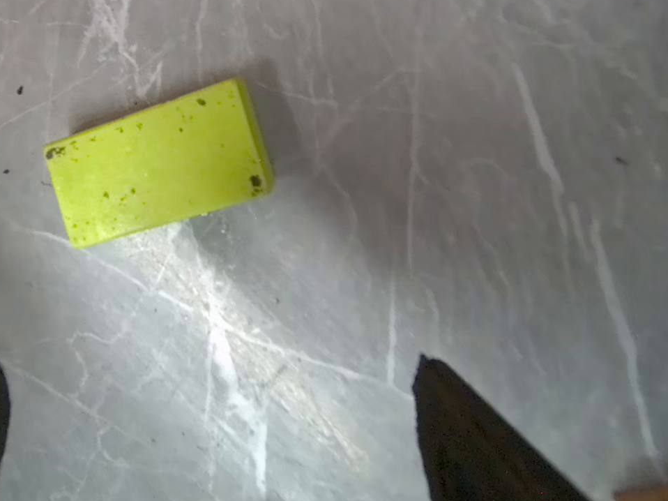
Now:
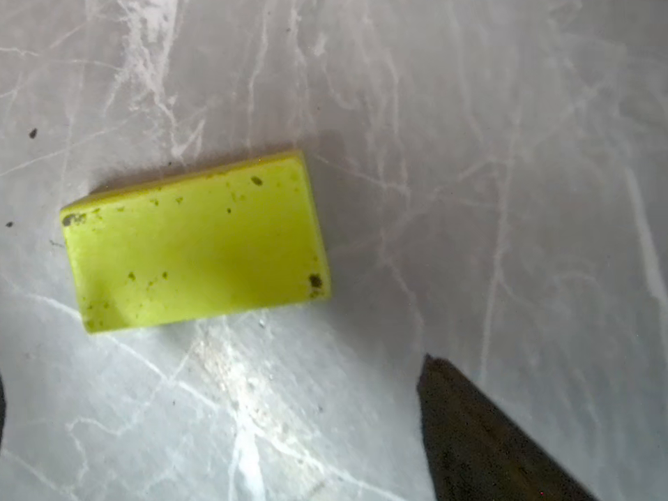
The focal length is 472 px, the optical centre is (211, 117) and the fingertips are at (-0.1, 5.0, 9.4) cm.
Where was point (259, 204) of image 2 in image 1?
[205, 121]
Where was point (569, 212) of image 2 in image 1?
[469, 107]
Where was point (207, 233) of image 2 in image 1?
[164, 150]
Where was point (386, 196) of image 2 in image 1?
[317, 110]
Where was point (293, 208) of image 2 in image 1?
[233, 121]
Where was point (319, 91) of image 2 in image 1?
[255, 26]
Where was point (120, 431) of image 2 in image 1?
[112, 340]
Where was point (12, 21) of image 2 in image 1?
out of view
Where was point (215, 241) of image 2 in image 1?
[172, 157]
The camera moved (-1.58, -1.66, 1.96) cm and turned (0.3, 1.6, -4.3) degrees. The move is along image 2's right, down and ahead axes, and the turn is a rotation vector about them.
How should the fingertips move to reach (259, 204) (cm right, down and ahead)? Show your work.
Same point in image 1: (205, 121)
Lens distortion: small
With the camera's turn undone = (205, 121) rotated by (-0.3, -1.6, 4.3) degrees = (191, 123)
Parallax in y = 123 − 204 = -81 px
Pixels from centre = 123 − 117 = 6 px
Depth = (focal length × move down − pixels from centre × move ahead) ÷ parallax = (472 × (-1.66) − 6 × 1.96) ÷ (-81) = (-783.52 − 11.76) ÷ (-81) = -795.28 ÷ (-81) = 9.8 cm
Right of the camera = (x − centre x) × depth ÷ focal length = (259 − 211) × 9.8 ÷ 472 = 1.0 cm
Down from the camera = (y − centre y) × depth ÷ focal length = (204 − 117) × 9.8 ÷ 472 = 1.8 cm
Offset = (right, down, depth) − fingertips = (1.0, 1.8, 9.8) − (-0.1, 5.0, 9.4) = (1.1, -3.2, 0.4) cm
Is that point where the fingertips would close? no
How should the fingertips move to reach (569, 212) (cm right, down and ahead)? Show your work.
Same point in image 1: (469, 107)
Lens distortion: small
With the camera's turn undone = (469, 107) rotated by (-0.3, -1.6, 4.3) degrees = (452, 128)
Parallax in x = 452 − 569 = -117 px
Pixels from centre = 452 − 211 = 241 px
Depth = (focal length × move right − pixels from centre × move ahead) ÷ parallax = (472 × (-1.58) − 241 × 1.96) ÷ (-117) = (-745.76 − 472.36) ÷ (-117) = -1218.12 ÷ (-117) = 10.4 cm
Right of the camera = (x − centre x) × depth ÷ focal length = (569 − 211) × 10.4 ÷ 472 = 7.9 cm
Down from the camera = (y − centre y) × depth ÷ focal length = (212 − 117) × 10.4 ÷ 472 = 2.1 cm
Offset = (right, down, depth) − fingertips = (7.9, 2.1, 10.4) − (-0.1, 5.0, 9.4) = (8.0, -2.9, 1.0) cm
Is that point where the fingertips would close? no
